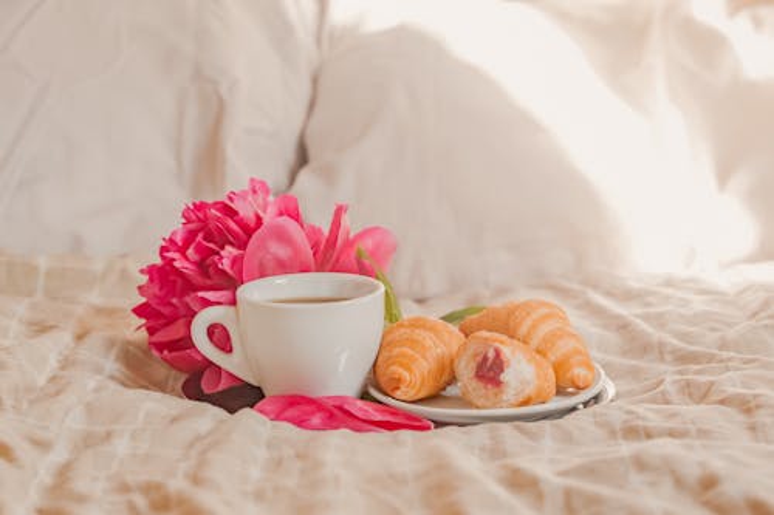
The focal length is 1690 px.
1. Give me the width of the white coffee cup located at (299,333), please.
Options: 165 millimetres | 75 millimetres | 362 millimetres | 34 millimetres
75 millimetres
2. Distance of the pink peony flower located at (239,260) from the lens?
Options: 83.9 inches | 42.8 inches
42.8 inches
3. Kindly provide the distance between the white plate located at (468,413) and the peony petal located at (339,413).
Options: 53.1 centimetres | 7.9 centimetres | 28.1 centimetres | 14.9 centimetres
7.9 centimetres
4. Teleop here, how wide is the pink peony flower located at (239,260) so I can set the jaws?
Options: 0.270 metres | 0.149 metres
0.149 metres
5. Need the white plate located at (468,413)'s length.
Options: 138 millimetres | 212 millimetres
138 millimetres
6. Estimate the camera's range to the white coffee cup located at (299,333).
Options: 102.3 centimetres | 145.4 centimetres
102.3 centimetres
